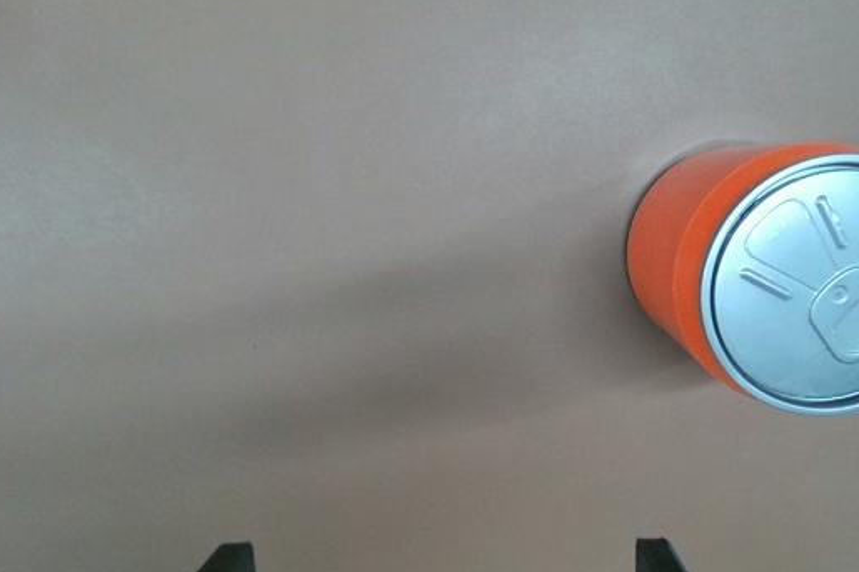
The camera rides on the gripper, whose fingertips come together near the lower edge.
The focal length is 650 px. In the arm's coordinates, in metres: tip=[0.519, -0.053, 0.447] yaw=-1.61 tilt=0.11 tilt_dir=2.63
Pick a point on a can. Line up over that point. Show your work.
Can: pixel (806, 265)
Where the gripper would land: (498, 273)
Gap right in the picture ≈ 0.194 m
Gap up in the picture ≈ 0.037 m
Picture right, in the arm's axes = (cos(yaw), sin(yaw)) = (cos(-1.61), sin(-1.61)) = (-0.039, -0.999)
Picture up, in the arm's axes = (-sin(yaw), cos(yaw)) = (0.999, -0.039)
Move = gap right × picture right + gap up × picture up = 0.194 × (-0.039, -0.999) + 0.037 × (0.999, -0.039) = (0.029, -0.195) m
Target = tip + move = (0.519, -0.053) + (0.029, -0.195) = (0.548, -0.248) m
Distance to move = √(0.029² + (-0.195)²) = 0.197 m
Already lined up (within 0.02 m)? 0.197 ≥ 0.02, so no
